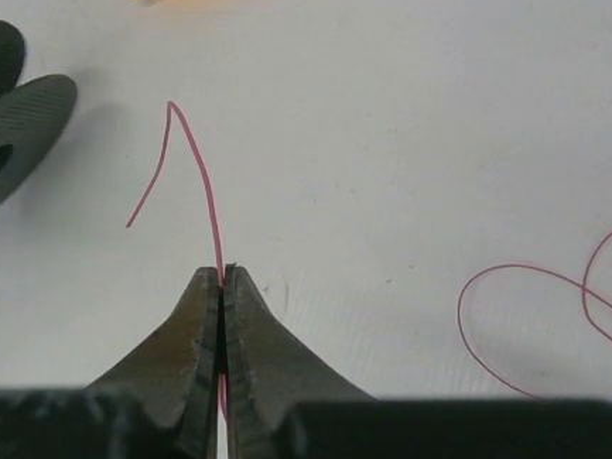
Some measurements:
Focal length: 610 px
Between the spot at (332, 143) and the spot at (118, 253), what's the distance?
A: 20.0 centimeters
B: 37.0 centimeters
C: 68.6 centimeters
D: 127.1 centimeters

A

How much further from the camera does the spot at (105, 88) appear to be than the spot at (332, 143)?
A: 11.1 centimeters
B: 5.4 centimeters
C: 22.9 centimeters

A

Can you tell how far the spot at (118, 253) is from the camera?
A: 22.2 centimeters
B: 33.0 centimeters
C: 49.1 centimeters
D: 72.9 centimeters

C

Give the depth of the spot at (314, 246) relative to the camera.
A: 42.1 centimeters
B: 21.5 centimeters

A

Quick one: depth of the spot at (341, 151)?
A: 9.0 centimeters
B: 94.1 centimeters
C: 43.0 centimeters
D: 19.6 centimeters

C

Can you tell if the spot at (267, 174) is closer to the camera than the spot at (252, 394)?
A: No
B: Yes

A

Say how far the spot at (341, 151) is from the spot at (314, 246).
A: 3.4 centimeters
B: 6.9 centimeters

B

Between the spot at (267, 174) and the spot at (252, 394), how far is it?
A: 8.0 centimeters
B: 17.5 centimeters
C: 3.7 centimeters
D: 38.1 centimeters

D

